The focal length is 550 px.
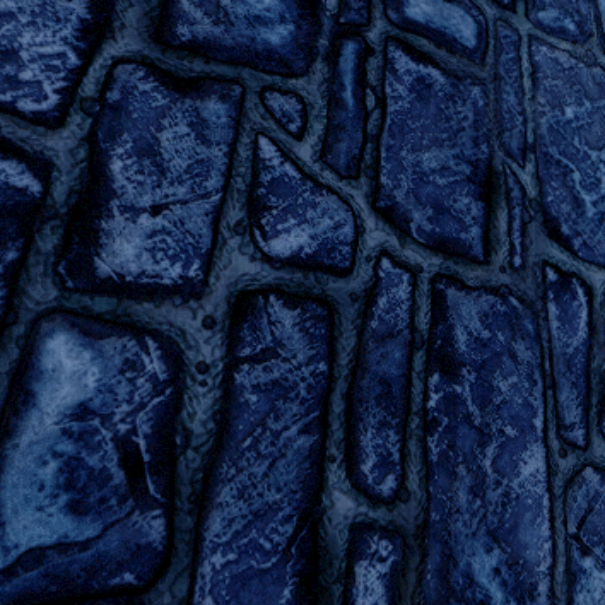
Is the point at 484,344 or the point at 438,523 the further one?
the point at 484,344

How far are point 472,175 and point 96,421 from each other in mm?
1223

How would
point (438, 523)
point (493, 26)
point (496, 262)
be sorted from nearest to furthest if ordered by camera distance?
point (438, 523) → point (496, 262) → point (493, 26)

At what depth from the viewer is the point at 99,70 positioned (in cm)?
126

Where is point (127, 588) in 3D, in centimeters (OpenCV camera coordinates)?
(-28, 48, 100)

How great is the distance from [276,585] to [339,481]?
0.23m

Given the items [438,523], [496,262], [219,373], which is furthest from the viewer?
[496,262]

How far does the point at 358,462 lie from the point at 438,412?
25cm

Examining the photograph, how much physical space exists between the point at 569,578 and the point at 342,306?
0.91m

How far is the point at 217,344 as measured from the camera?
3.86 feet

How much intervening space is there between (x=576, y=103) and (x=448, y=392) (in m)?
1.39

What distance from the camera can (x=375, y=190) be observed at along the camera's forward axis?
146cm

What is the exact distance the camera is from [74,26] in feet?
4.18

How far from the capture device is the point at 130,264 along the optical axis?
1.16 meters

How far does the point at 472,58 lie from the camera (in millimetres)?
1808

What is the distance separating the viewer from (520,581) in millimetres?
1272

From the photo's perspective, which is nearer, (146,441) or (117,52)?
(146,441)

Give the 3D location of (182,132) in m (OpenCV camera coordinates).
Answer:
(-0.26, -0.39, 1.29)

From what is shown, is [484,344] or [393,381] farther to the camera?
[484,344]

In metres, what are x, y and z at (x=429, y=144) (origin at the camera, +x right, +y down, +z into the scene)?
(0.39, -0.48, 1.60)

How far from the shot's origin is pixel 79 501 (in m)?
1.01

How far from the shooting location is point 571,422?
58.4 inches

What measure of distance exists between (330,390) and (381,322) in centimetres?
22
